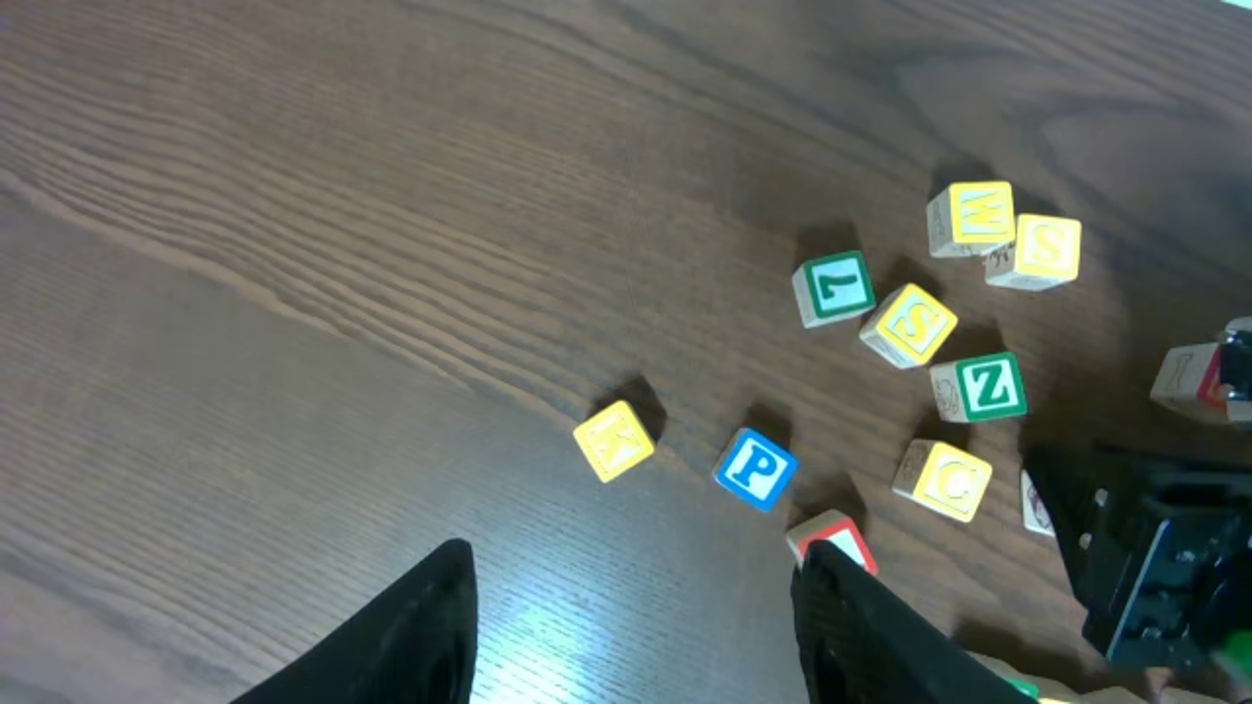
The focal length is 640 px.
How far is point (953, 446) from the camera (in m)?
0.330
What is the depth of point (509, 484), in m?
0.343
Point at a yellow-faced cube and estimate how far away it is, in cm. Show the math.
Location: (615, 440)
Edges: (588, 457), (641, 423)
Apparent size = √((641 − 588)² + (457 − 423)²) = 63 px
True size ≈ 3.1 cm
Depth = focal length × true size ÷ apparent size = 640 × 3.1 ÷ 63 = 31.5 cm
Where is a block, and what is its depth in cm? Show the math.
Location: (906, 331)
Edges: (882, 306), (937, 350)
Apparent size = √((937 − 882)² + (350 − 306)²) = 70 px
True size ≈ 3.4 cm
Depth = focal length × true size ÷ apparent size = 640 × 3.4 ÷ 70 = 31.1 cm
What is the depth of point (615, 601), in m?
0.333
